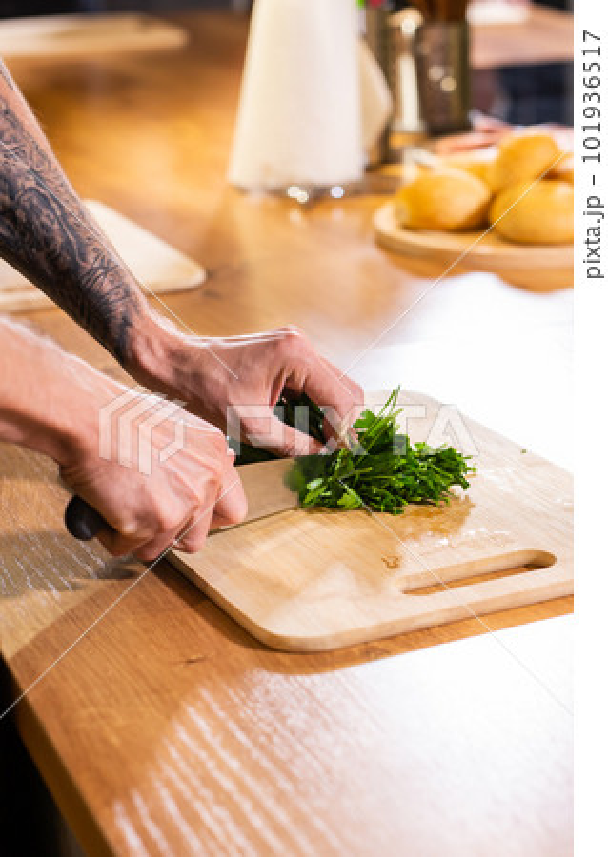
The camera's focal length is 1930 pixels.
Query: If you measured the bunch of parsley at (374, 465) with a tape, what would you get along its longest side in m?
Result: about 0.20 meters
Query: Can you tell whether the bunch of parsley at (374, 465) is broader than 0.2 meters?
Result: no
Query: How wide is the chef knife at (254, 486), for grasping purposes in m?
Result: about 0.05 meters
